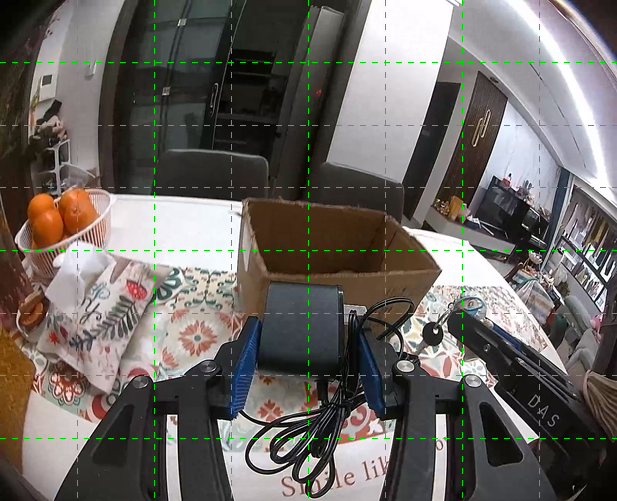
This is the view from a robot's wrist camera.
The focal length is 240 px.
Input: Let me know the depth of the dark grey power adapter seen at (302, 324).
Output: 0.111 m
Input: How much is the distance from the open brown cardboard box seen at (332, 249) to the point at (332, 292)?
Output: 0.268 m
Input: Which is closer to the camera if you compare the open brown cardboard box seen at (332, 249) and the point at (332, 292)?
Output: the point at (332, 292)
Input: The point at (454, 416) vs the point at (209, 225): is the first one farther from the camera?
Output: no
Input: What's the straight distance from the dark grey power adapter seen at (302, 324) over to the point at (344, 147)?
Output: 1.450 m
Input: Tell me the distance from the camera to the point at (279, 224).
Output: 0.325 m
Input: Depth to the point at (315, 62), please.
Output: 1.133 m
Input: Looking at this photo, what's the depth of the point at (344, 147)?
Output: 1.333 m
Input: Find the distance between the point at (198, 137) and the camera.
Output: 1.241 m
